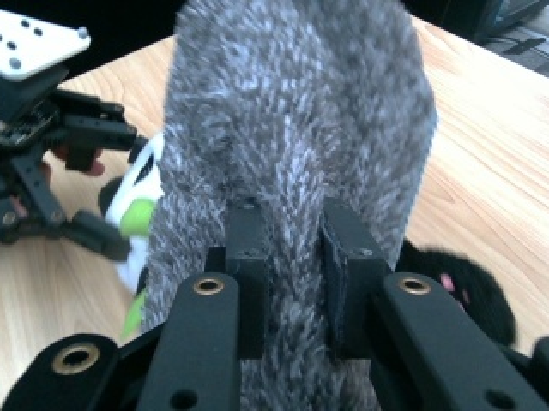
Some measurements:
**Looking at this photo, what's the depth of pixel <301, 107>, in mm? Format: JSON**
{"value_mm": 105}

**Guess how far pixel <366, 136> is from the lens. I need it in mm. Format: JSON**
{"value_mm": 114}

**Range to pixel <326, 139>, in mm? Format: JSON**
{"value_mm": 109}

**Now determine: pixel <325, 360> or pixel <225, 65>, which is farther from the camera? Format: JSON**
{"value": "pixel <225, 65>"}

**What's the distance to pixel <366, 286> from the camera position, in mm? Format: JSON**
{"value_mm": 78}

**What's the range from the camera to pixel <469, 74>, in mm? Format: JSON**
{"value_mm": 387}

